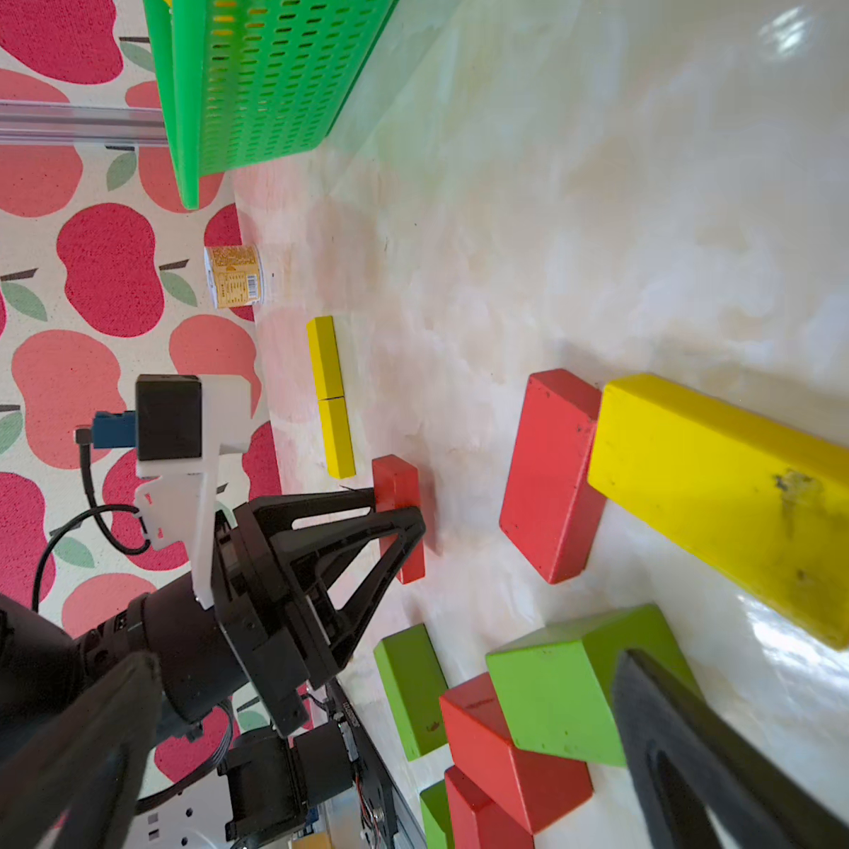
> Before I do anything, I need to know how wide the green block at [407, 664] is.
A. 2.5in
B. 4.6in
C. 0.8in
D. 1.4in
D
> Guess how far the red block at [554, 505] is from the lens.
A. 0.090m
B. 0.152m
B
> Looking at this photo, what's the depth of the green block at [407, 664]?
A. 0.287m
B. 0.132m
A
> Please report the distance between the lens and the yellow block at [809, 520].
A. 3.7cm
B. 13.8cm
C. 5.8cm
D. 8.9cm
D
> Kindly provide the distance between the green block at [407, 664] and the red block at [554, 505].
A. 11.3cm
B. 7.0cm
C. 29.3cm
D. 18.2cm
D
